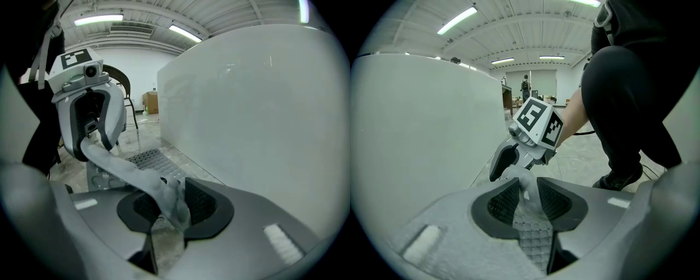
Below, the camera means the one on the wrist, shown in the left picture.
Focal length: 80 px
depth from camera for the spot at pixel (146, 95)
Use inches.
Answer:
89.1 inches
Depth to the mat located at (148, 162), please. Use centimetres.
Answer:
44.8 centimetres
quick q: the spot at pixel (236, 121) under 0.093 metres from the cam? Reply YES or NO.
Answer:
NO
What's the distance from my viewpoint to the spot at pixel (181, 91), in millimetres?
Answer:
399 millimetres
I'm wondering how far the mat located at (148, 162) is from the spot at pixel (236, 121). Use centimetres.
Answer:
45.8 centimetres
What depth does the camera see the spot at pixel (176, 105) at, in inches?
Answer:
18.5 inches
